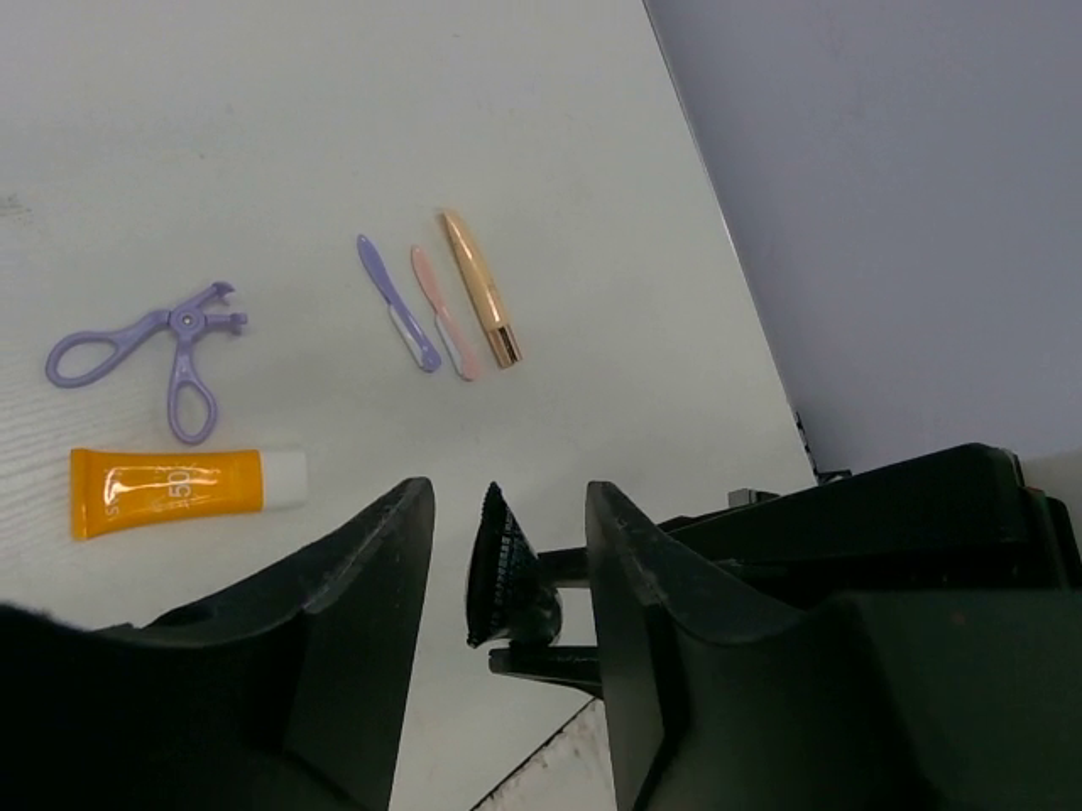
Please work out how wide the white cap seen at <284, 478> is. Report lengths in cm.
2.6 cm
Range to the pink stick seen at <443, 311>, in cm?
48.0 cm
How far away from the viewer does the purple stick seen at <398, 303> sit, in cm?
45.6 cm
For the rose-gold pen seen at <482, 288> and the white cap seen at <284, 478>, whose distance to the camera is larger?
the rose-gold pen
